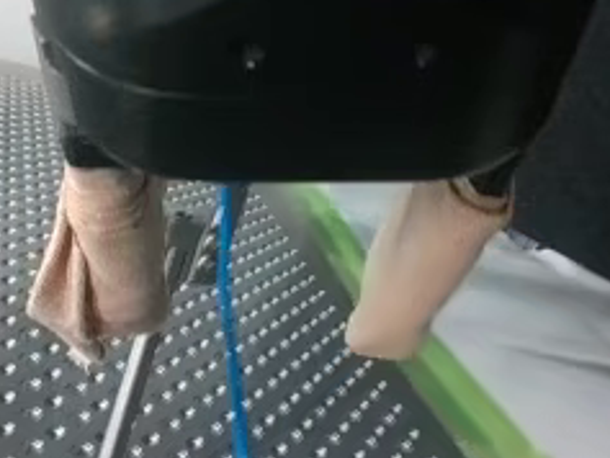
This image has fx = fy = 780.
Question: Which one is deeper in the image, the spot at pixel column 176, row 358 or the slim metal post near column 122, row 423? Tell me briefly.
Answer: The spot at pixel column 176, row 358 sits farther back.

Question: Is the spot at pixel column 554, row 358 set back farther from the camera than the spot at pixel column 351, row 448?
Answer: yep

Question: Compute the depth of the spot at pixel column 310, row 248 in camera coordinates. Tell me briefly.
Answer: 58.5 centimetres.

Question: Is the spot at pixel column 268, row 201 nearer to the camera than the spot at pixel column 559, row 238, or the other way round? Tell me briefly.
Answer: It looks like the spot at pixel column 268, row 201 is nearer.

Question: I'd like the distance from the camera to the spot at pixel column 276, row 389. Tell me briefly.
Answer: About 39.0 centimetres from the camera.

